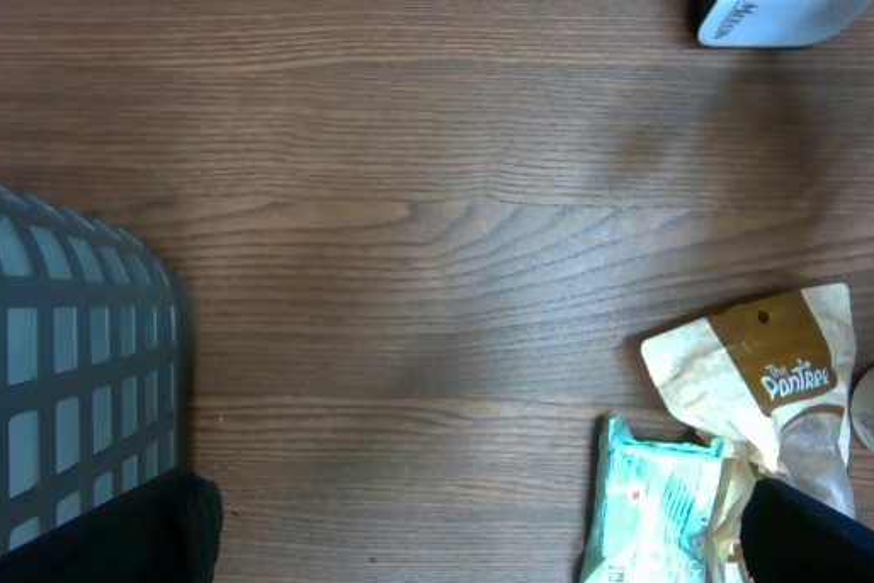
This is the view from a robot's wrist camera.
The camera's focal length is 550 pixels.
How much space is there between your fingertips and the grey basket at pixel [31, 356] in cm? 17.2 centimetres.
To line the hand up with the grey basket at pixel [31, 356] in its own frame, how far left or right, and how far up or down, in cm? 14.8 centimetres left, 2.3 centimetres down.
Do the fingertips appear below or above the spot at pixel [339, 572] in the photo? Above.
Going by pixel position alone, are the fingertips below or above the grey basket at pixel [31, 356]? Below.
